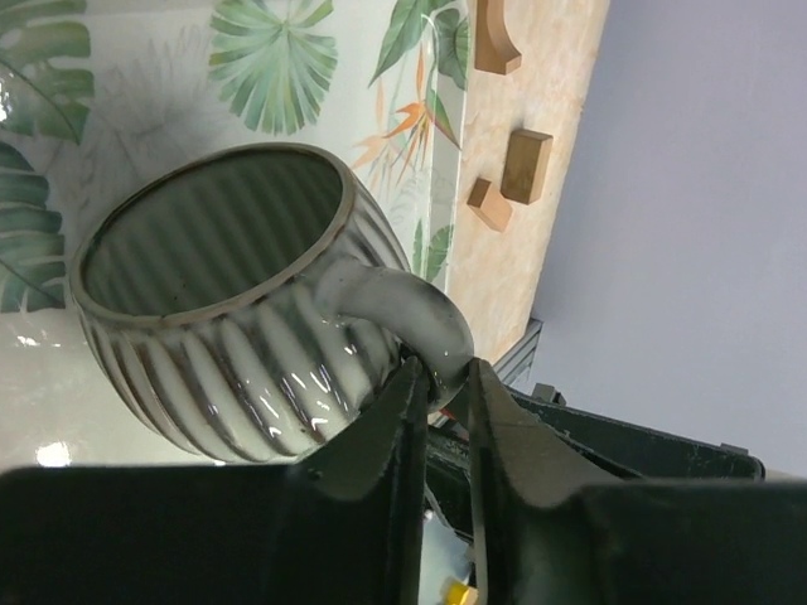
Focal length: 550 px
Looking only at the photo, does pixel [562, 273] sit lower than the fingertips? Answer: No
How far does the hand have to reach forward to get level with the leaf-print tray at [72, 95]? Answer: Approximately 6.9 cm
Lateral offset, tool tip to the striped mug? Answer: 4.7 cm left
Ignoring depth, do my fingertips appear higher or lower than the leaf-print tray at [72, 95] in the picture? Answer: Lower
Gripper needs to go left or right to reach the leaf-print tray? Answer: Left
